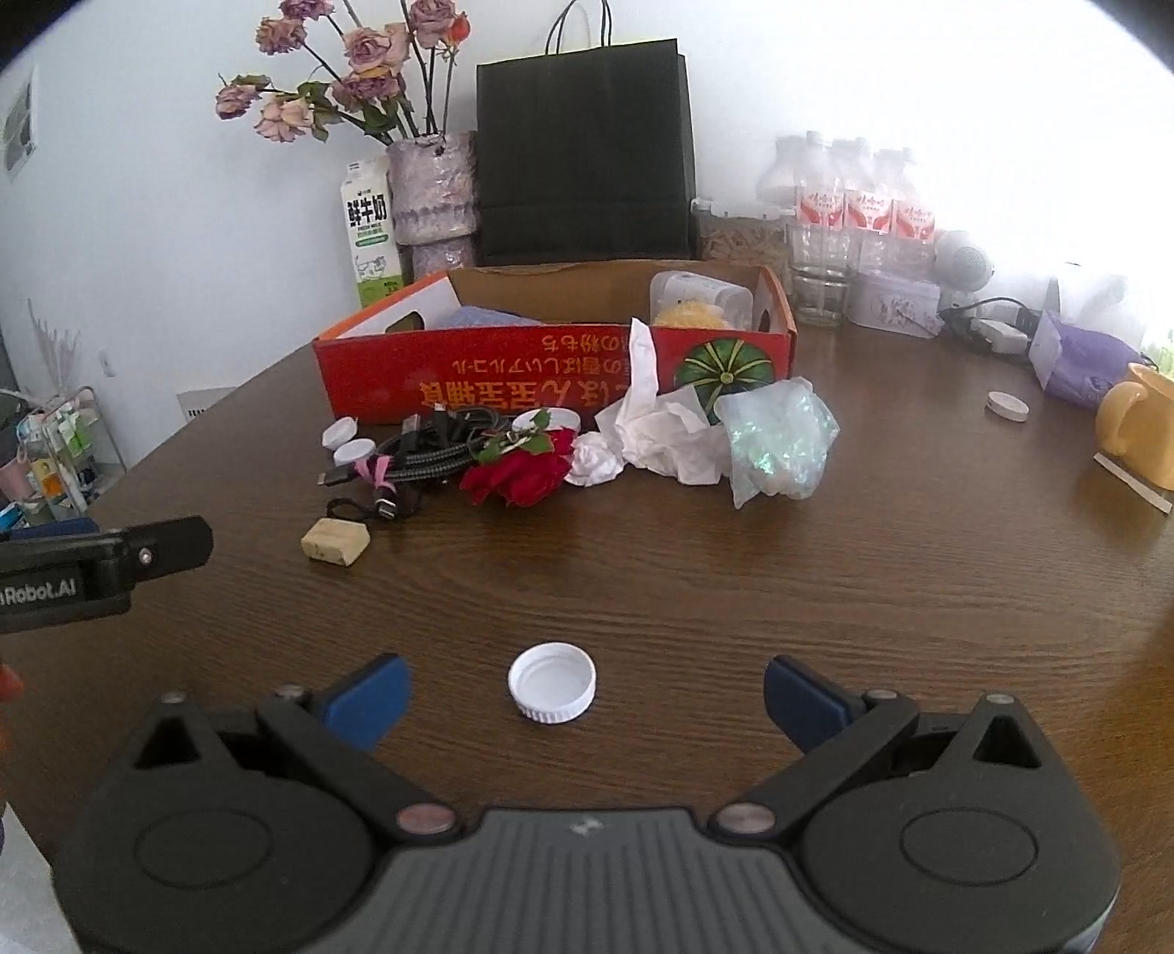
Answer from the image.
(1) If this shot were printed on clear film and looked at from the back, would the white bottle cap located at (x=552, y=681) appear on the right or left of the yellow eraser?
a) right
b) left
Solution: b) left
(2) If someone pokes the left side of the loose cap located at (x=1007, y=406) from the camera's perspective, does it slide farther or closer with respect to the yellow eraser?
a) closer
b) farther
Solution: b) farther
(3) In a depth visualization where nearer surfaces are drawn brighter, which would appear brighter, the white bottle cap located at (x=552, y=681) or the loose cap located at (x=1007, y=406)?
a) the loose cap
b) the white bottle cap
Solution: b) the white bottle cap
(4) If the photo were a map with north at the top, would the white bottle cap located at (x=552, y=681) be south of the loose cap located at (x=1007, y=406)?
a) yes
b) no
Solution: a) yes
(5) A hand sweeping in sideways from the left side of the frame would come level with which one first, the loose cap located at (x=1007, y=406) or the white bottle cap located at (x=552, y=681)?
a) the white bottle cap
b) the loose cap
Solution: a) the white bottle cap
